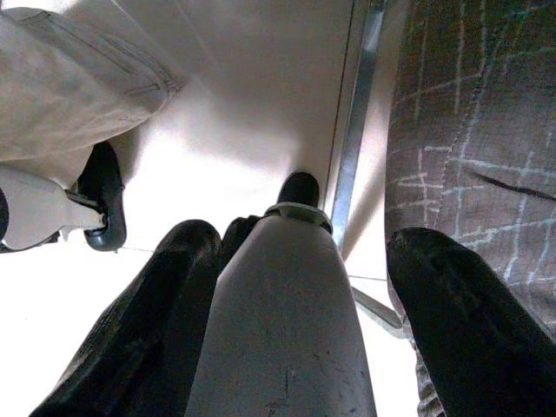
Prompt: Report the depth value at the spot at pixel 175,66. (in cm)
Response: Roughly 54.8cm.

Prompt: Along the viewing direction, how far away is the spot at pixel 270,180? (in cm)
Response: The camera is 59.1cm from the spot at pixel 270,180.

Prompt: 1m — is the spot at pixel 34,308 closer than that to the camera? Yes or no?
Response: yes

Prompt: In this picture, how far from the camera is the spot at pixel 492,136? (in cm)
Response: The spot at pixel 492,136 sits about 14.4cm away.

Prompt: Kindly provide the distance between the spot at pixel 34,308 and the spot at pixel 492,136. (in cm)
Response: That's roughly 77.6cm.

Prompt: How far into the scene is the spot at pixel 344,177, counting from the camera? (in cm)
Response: Looks like 59.6cm.

